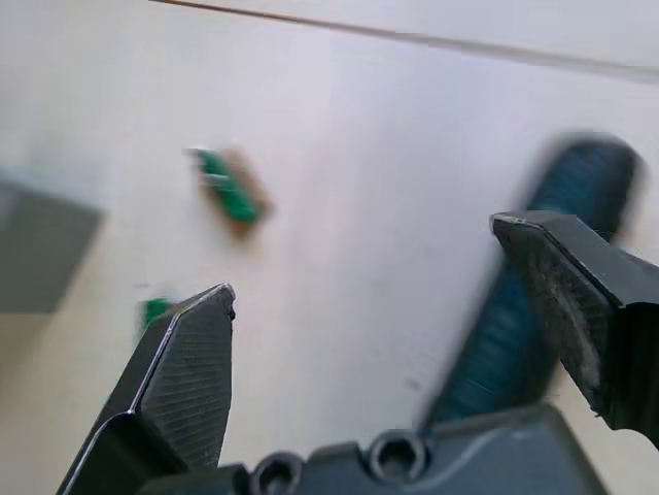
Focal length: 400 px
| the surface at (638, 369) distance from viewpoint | 6.2 cm. |
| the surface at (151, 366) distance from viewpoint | 7.0 cm. |
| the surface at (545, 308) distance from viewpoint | 8.3 cm. |
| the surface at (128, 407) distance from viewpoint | 6.3 cm. |
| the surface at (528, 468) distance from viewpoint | 4.9 cm. |
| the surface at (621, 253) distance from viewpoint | 6.9 cm. |
